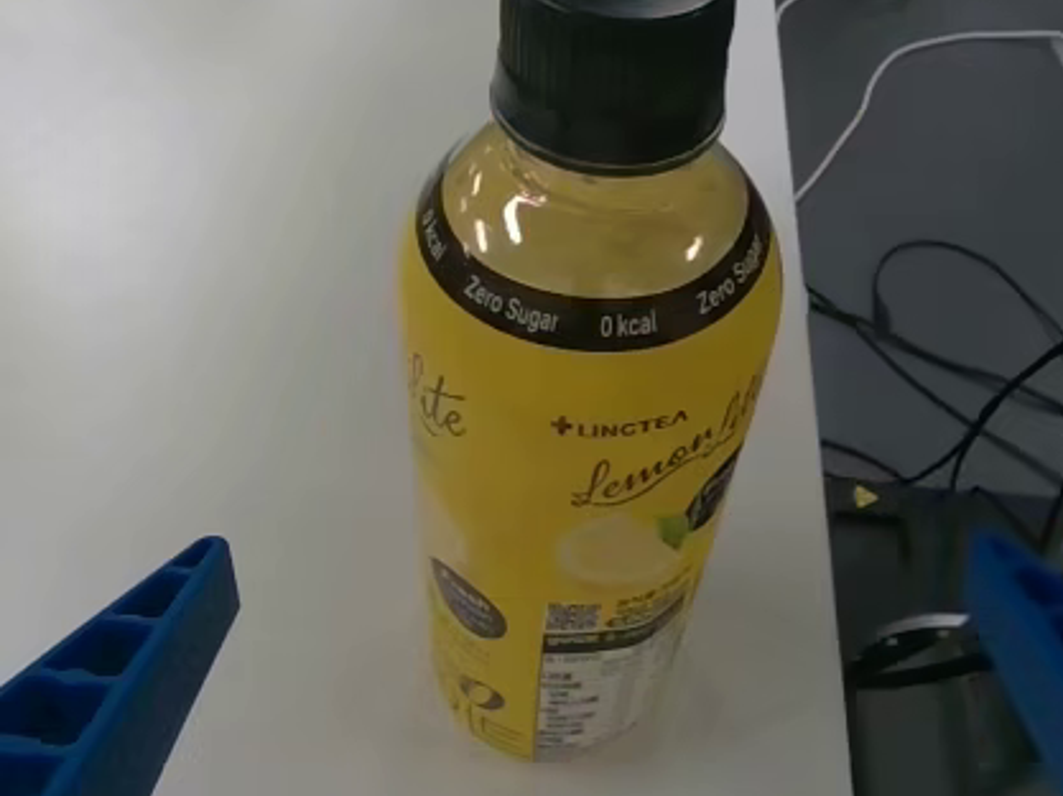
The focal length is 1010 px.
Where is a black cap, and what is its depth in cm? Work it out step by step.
Location: (600, 36)
Endpoints: (500, 29), (724, 50)
Span in pixels = √((724 − 500)² + (50 − 29)²) = 225 px
Actual span ≈ 2.8 cm
Depth = focal length × actual span / span in pixels = 1010 × 2.8 / 225 = 12.6 cm
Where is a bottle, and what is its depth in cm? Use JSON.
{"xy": [592, 315], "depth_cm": 13.8}
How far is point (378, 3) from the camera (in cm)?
49.1
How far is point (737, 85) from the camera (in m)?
0.464
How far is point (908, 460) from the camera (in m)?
1.219
